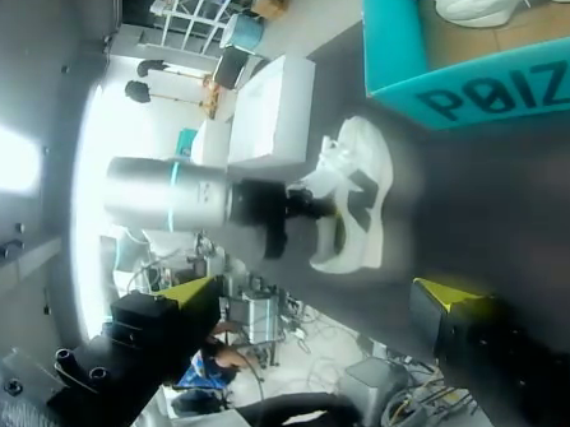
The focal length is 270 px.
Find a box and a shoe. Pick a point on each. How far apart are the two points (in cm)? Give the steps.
Box: pixel (270, 4), depth ≈ 269.3 cm
Shoe: pixel (353, 175), depth ≈ 45.7 cm
Offset in the image plane ≈ 223.9 cm
Depth offset = 269.3 - 45.7 = 223.6 cm
Distance = √(offset in the image plane² + depth offset²) = √(223.9² + 223.6²) = 316.4 cm
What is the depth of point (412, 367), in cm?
99.0
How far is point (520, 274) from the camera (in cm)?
26.3
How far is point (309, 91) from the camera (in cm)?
70.4
